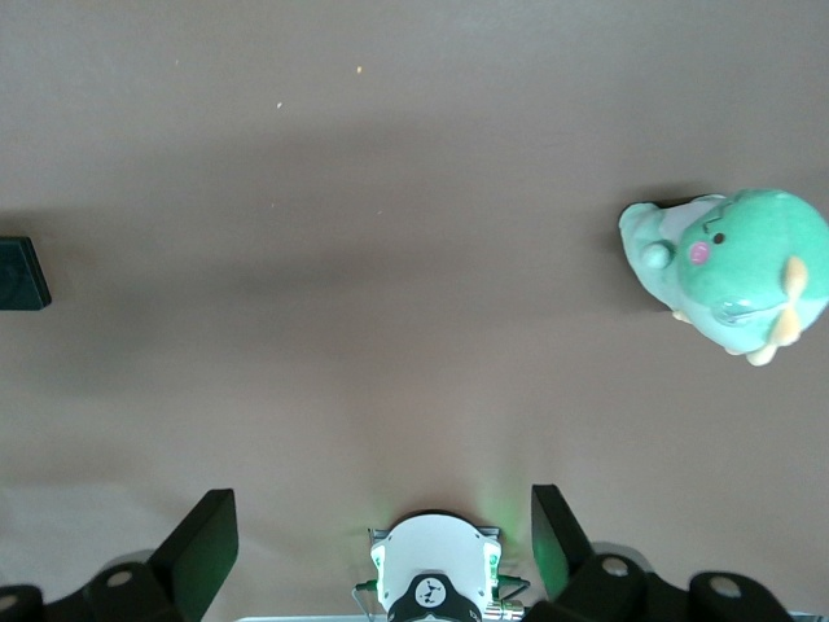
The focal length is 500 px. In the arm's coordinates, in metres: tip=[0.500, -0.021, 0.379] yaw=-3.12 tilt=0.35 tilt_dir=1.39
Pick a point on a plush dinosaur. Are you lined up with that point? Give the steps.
Plush dinosaur: pixel (738, 264)
Going straight down, the gripper lands at: (428, 205)
Offset right in the picture ≈ 0.225 m
Offset up in the picture ≈ 0.000 m
Picture right, in the arm's axes = (cos(yaw), sin(yaw)) = (cos(-3.12), sin(-3.12)) = (-1.000, -0.022)
Picture up, in the arm's axes = (-sin(yaw), cos(yaw)) = (0.022, -1.000)
Move = offset right × picture right + offset up × picture up = 0.225 × (-1.000, -0.022) + 0.000 × (0.022, -1.000) = (-0.225, -0.005) m
New position = tip + move = (0.500, -0.021) + (-0.225, -0.005) = (0.275, -0.026) m
Distance to move = √((-0.225)² + (-0.005)²) = 0.225 m
Lined up (within 0.02 m)? 0.225 ≥ 0.02, so no
